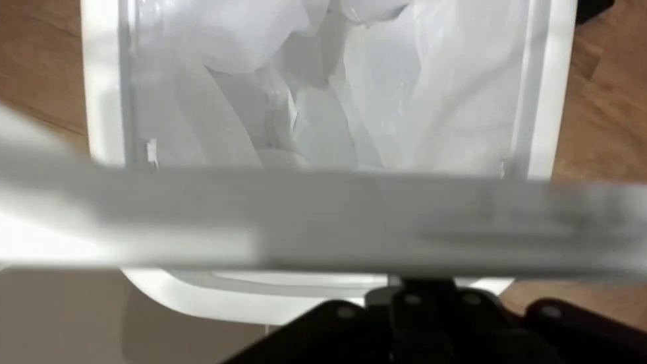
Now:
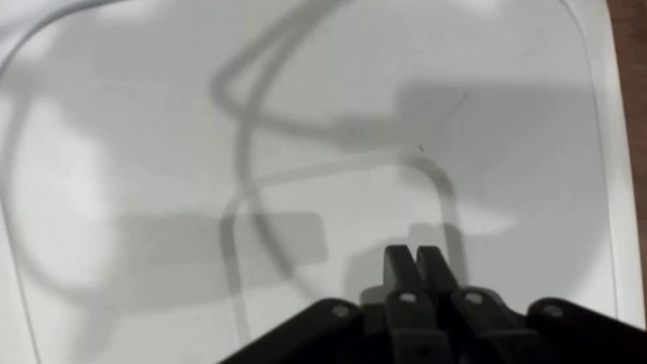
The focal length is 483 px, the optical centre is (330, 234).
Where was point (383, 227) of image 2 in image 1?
out of view
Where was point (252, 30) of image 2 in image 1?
out of view
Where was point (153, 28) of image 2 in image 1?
out of view
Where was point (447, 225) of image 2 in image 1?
out of view
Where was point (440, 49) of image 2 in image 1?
out of view
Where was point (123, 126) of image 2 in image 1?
out of view
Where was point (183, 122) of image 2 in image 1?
out of view
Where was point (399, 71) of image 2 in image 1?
out of view
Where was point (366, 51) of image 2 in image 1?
out of view
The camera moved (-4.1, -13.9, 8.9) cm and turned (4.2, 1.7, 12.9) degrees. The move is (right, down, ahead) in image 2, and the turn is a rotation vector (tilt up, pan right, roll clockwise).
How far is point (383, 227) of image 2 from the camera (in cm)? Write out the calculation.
In image 1: out of view, so can't triangulate
Depth ≈ 21.8 cm
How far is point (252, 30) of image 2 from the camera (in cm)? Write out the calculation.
In image 1: out of view, so can't triangulate
Depth ≈ 19.7 cm
